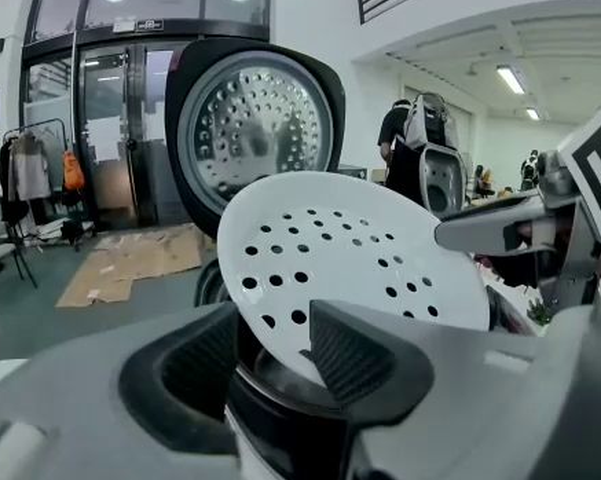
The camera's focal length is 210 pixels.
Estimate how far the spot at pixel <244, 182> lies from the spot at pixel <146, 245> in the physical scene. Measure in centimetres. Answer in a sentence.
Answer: The spot at pixel <244, 182> lies at a distance from the spot at pixel <146, 245> of about 233.7 cm.
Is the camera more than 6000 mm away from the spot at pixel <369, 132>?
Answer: no
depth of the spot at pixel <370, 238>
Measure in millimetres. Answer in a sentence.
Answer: The camera is separated from the spot at pixel <370, 238> by 172 mm.
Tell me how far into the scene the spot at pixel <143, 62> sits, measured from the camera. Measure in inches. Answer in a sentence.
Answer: The camera is separated from the spot at pixel <143, 62> by 57.4 in.
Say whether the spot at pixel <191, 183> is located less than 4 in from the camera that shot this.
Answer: no
